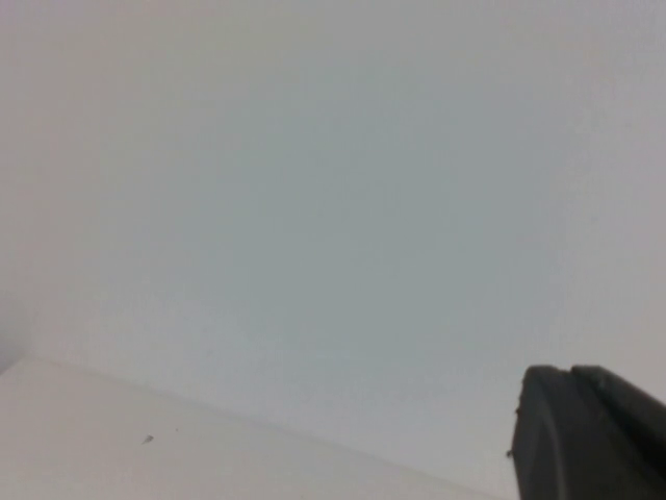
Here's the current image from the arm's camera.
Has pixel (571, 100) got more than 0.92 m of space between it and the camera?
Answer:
No.
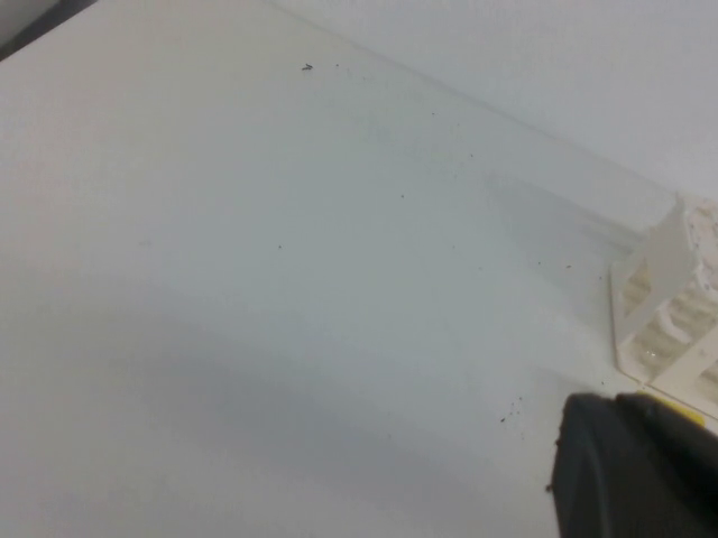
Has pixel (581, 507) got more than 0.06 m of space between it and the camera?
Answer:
Yes.
